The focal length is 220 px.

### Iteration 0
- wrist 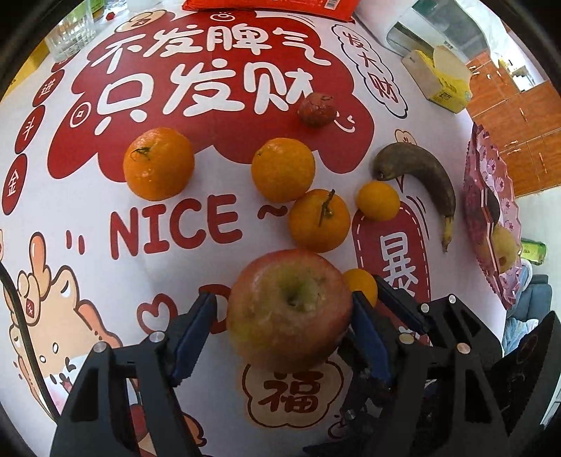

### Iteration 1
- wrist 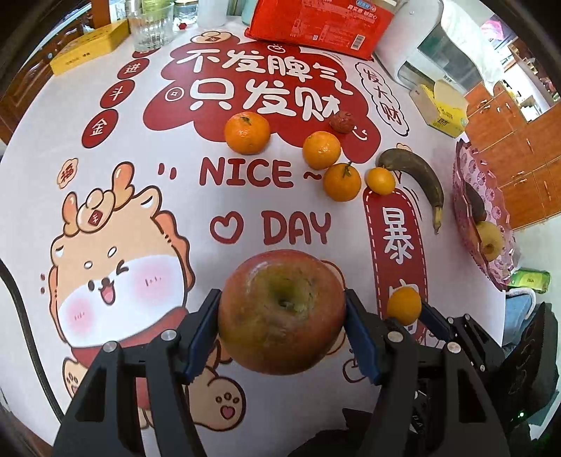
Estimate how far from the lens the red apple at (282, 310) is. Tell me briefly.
Looks like 84 millimeters.
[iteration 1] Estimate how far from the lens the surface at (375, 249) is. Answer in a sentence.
That's 221 millimeters.
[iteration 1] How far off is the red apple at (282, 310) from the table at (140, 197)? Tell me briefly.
Close to 173 millimeters.
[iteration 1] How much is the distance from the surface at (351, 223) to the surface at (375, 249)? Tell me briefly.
Around 41 millimeters, point to point.
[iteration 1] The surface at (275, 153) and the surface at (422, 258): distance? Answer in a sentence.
It's about 228 millimeters.
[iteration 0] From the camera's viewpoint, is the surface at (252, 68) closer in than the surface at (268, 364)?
No
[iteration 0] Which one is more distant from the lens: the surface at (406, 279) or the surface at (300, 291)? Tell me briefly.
Probably the surface at (406, 279).
